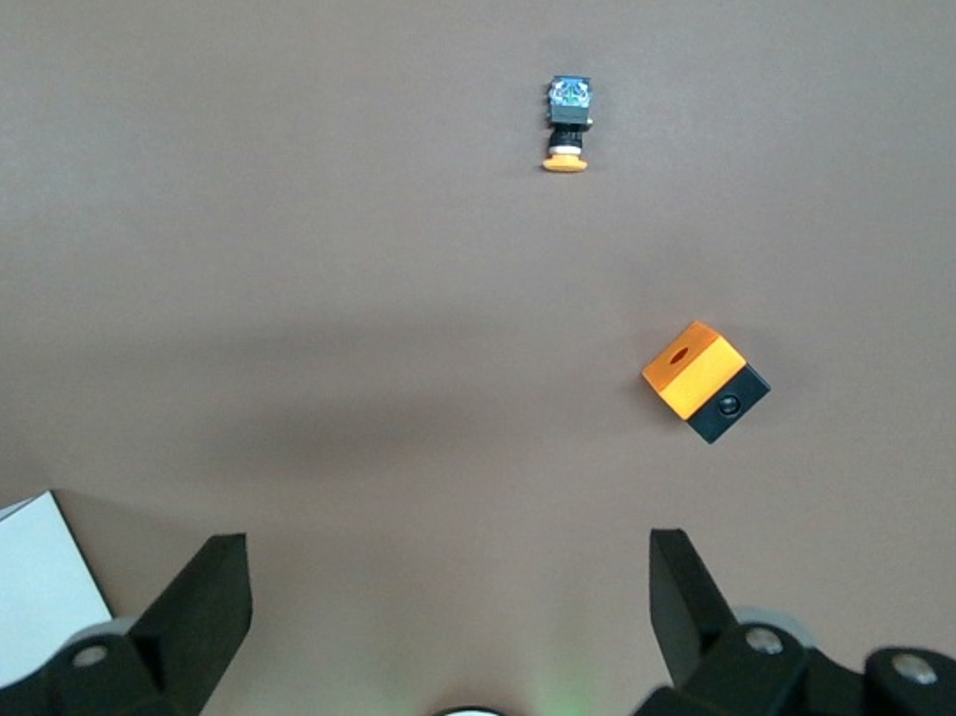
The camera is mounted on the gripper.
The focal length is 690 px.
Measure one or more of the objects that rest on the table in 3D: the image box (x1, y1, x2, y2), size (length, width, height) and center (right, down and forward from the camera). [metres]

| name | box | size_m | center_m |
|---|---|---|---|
| orange and black block | [642, 321, 769, 443] | [0.074, 0.072, 0.075] | [0.197, 0.016, 0.609] |
| blue and yellow connector | [543, 76, 593, 173] | [0.080, 0.036, 0.026] | [0.079, -0.204, 0.586] |

